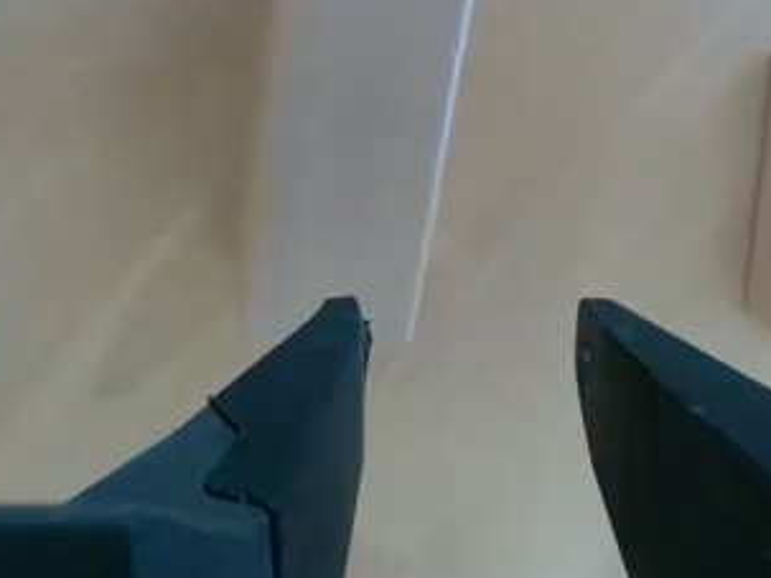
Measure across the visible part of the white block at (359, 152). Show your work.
Physical span ≈ 3.6 cm
Endpoints: (261, 138), (440, 165)
Span in the image = sqrt((440 - 261)^2 + (165 - 138)^2) = 181 px
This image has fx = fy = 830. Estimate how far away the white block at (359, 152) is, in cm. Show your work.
Distance = focal length * physical span / span in the image = 830 * 3.6 / 181 = 16.5 cm
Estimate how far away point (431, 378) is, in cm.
18.1
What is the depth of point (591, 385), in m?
0.09
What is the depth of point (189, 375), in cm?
16.5
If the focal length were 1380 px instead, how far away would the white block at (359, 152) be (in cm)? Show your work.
Distance = focal length * physical span / span in the image = 1380 * 3.6 / 181 = 27.4 cm
